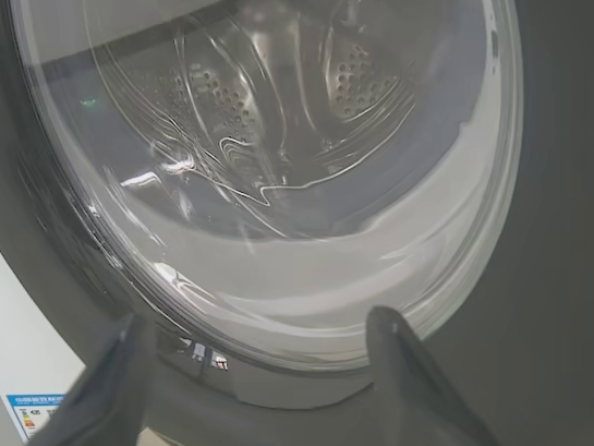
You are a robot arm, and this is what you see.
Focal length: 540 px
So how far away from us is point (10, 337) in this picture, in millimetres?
It's roughly 494 millimetres from the lens.
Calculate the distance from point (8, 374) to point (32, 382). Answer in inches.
Approximately 1 inch.
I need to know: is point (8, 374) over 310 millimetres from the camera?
yes
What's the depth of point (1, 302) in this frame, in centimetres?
Looks like 47 centimetres.
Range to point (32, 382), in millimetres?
525 millimetres.
